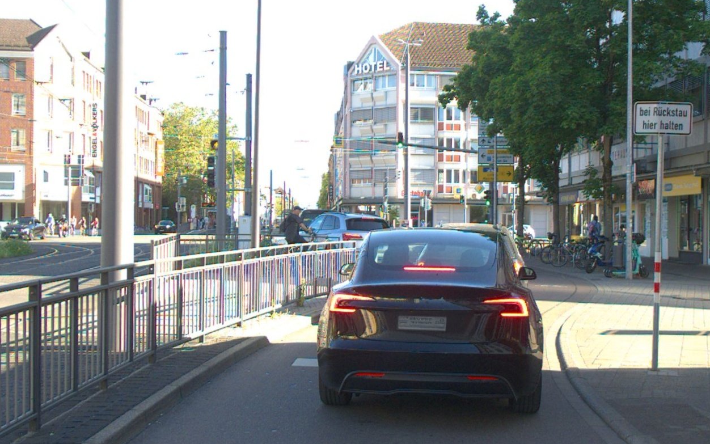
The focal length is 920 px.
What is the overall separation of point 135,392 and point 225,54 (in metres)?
19.6

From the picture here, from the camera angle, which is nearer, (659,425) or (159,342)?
(659,425)

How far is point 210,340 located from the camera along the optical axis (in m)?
10.4

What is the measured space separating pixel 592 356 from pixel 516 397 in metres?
3.14

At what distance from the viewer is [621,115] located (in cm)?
2719

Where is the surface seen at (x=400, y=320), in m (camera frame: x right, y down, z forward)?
(0.34, 0.70, 6.85)

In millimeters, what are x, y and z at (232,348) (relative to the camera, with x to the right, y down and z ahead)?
(-1313, 1293, 9839)

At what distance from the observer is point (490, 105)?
115 ft

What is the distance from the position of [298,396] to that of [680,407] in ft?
10.5

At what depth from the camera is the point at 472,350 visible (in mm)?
6792

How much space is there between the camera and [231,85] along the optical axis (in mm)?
31848

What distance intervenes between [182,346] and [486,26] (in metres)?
36.3

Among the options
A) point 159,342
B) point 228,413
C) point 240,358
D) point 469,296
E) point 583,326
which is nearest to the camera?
point 469,296

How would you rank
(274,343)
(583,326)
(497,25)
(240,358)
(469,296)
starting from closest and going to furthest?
(469,296), (240,358), (274,343), (583,326), (497,25)

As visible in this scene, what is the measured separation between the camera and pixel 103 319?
740cm

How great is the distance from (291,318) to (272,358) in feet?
8.73

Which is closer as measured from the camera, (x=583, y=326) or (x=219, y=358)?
(x=219, y=358)

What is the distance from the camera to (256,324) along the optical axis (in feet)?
39.2

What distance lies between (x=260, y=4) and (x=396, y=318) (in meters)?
7.54

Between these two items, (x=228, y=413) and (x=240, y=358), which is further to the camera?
(x=240, y=358)

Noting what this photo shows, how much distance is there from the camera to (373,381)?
689 cm

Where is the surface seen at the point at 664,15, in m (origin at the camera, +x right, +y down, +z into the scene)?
(9.46, -6.02, 27.75)

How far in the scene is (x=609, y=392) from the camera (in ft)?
27.2
